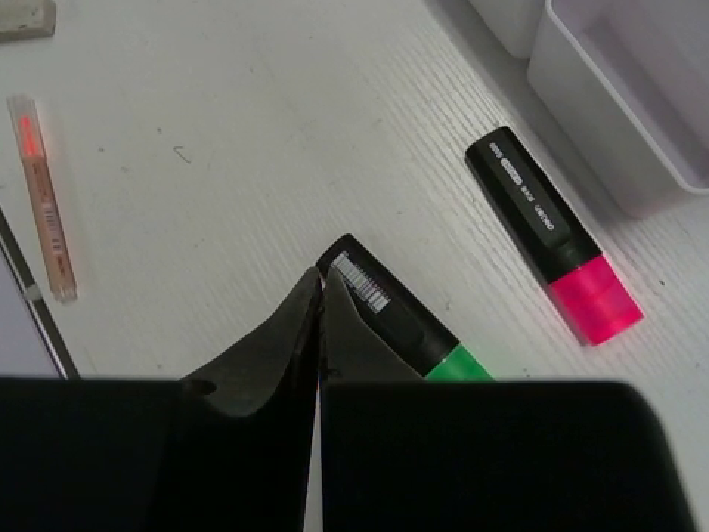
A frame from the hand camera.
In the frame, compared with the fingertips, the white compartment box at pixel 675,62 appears higher.
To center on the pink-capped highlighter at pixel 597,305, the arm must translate right.
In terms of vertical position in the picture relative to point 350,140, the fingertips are further down.
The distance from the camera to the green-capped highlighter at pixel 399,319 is 26.1 cm.
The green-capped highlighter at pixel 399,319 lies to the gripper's right.
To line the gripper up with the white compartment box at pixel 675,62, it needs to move 14.5 cm right.
